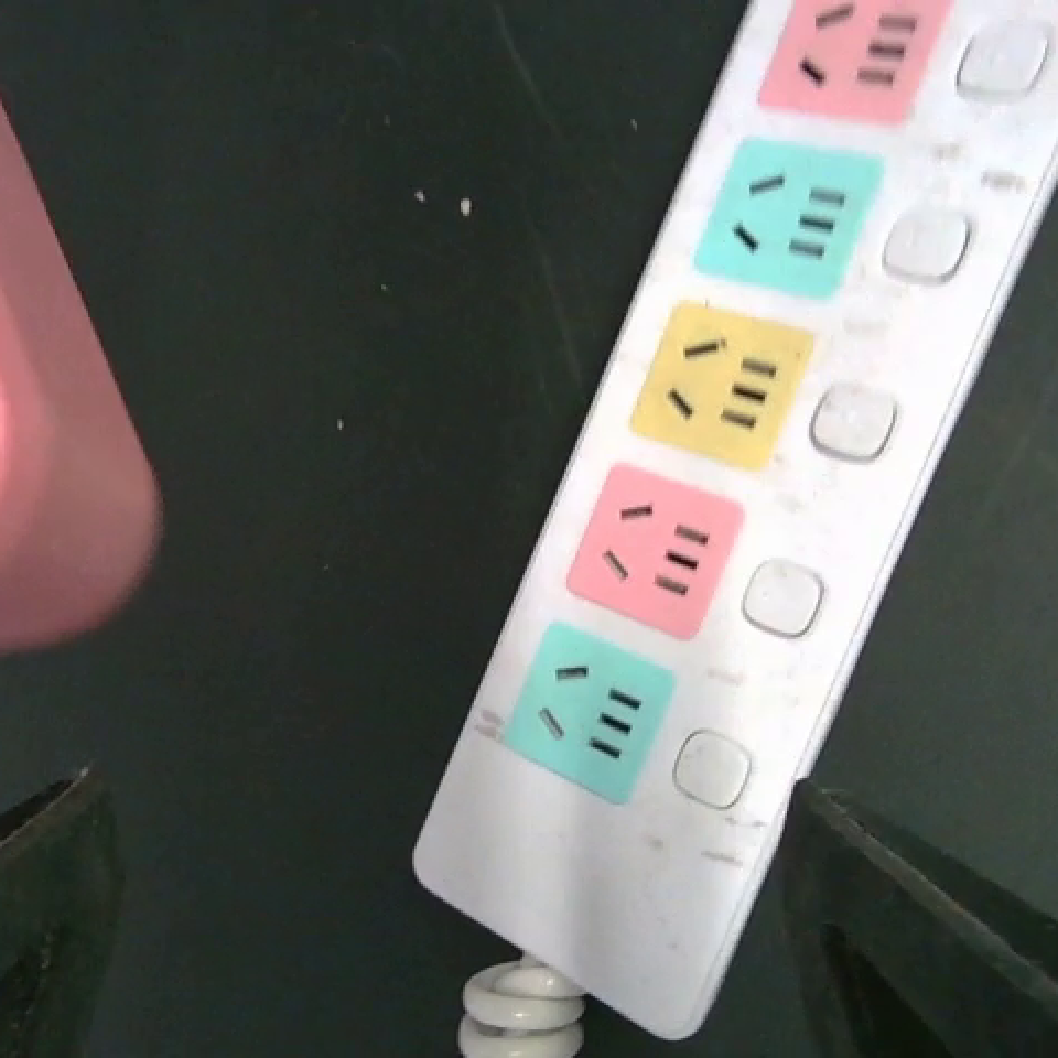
1. Planning a pinch grasp on the white square button located at (x=783, y=596): how wide is it?
1.5 cm
2. Can you estimate how wide the teal outlet located at (x=587, y=717) actually is?
3.4 cm
3. What gripper opening do I need for the yellow outlet located at (x=724, y=375)?
3.3 cm
4. Set the gripper width for the socket located at (x=655, y=545): how wide is it?
3.3 cm
